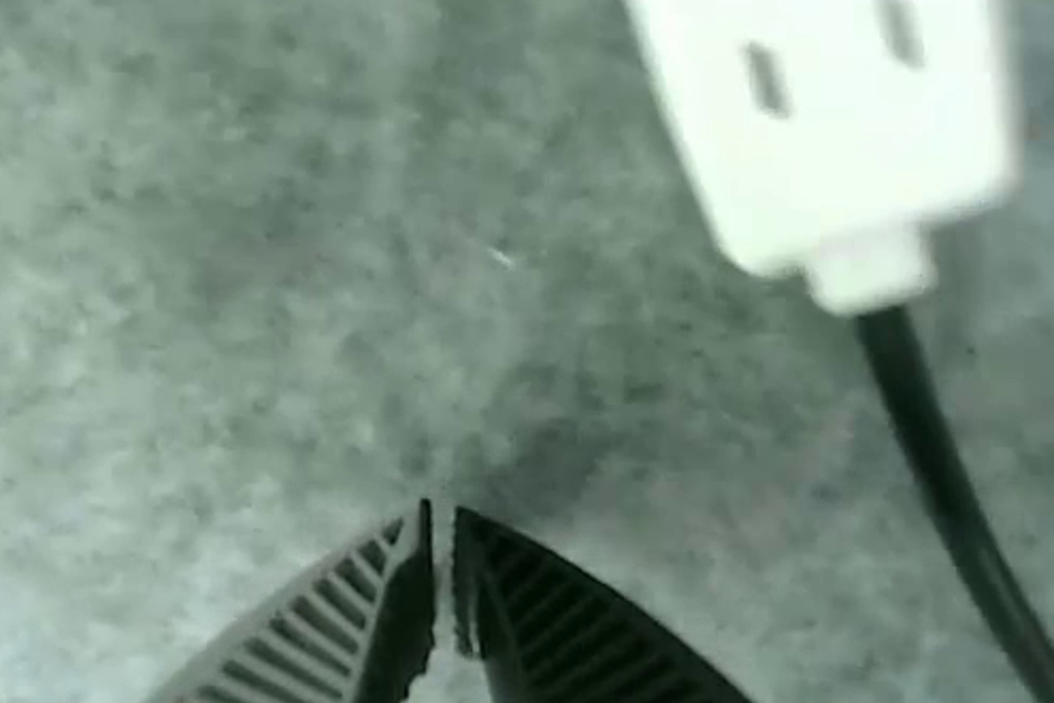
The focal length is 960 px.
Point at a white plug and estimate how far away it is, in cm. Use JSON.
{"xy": [814, 7], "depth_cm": 8.5}
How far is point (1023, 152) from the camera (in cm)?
10.8
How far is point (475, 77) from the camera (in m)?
0.108
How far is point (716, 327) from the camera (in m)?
0.116
